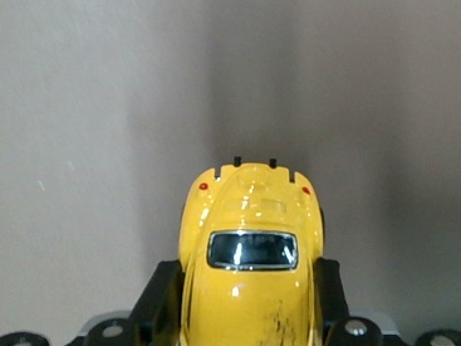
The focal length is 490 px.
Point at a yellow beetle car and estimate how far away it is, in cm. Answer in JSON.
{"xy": [251, 223], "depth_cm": 14.2}
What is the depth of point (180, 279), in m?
0.15
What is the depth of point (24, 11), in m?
0.24
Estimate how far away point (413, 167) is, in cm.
29.0
